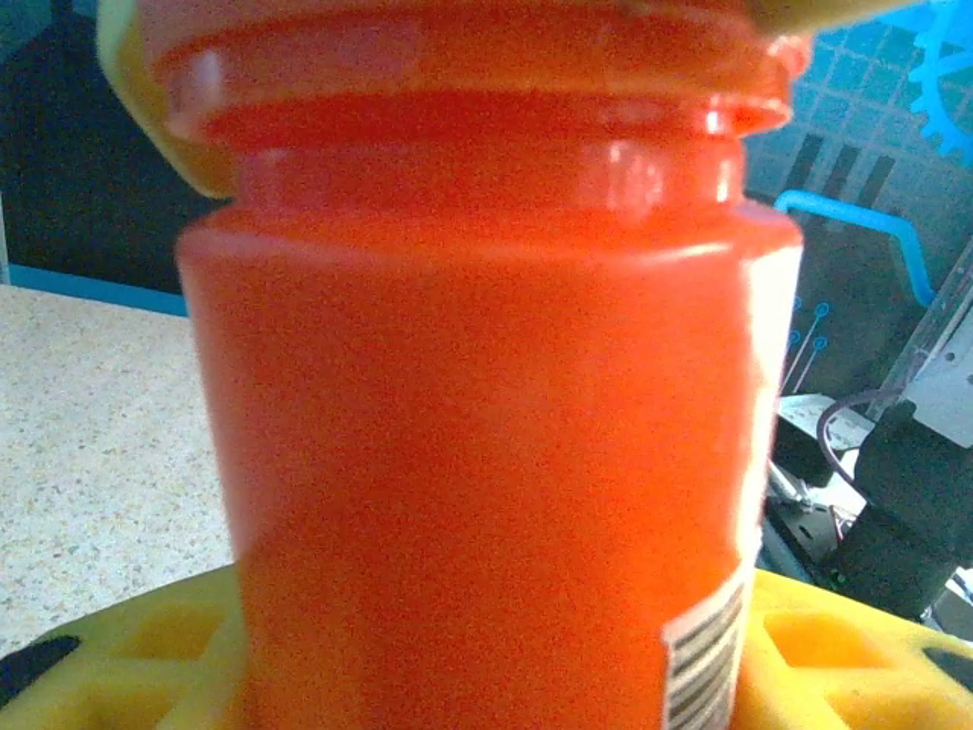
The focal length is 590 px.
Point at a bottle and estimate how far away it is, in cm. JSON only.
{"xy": [488, 288], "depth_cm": 4.4}
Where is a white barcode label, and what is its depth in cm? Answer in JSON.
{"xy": [704, 639], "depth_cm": 5.6}
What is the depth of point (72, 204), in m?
0.57
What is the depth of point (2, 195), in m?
0.56
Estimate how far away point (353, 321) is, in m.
0.04
